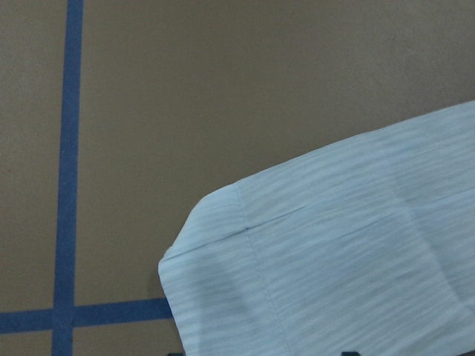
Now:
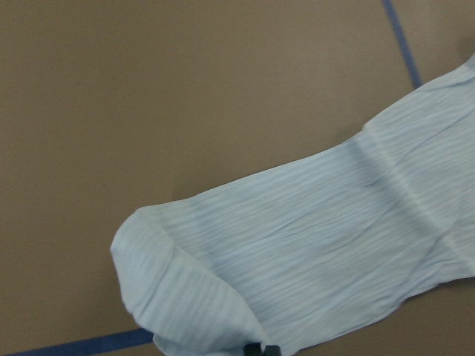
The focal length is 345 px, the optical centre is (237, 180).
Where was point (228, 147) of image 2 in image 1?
[422, 71]
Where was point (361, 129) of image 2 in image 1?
out of view
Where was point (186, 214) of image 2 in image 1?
[376, 149]
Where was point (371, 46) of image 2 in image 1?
out of view
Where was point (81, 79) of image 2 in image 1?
out of view
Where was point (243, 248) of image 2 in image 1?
[451, 196]
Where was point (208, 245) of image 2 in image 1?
[406, 189]
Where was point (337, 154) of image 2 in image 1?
out of view
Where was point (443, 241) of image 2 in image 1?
out of view
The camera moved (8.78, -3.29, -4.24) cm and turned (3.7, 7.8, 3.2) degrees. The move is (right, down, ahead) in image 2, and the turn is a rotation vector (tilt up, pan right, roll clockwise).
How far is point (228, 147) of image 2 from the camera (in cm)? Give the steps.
Match in image 1: (422, 71)
Lens distortion: small
Without the rotation = (422, 71) rotated by (-3.7, -7.8, -3.2) degrees = (358, 93)
Disparity in x = 358 − 228 = 130 px
Pixels from centre = 358 − 237 = 121 px
Depth = (focal length × move right − pixels from centre × move ahead) ÷ disparity = (345 × 8.78 − 121 × (-4.24)) ÷ 130 = (3029.1 − (-513.04)) ÷ 130 = 3542.14 ÷ 130 = 27.2 cm
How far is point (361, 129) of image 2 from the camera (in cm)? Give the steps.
Match in image 1: out of view, so can't triangulate
Depth ≈ 29.7 cm
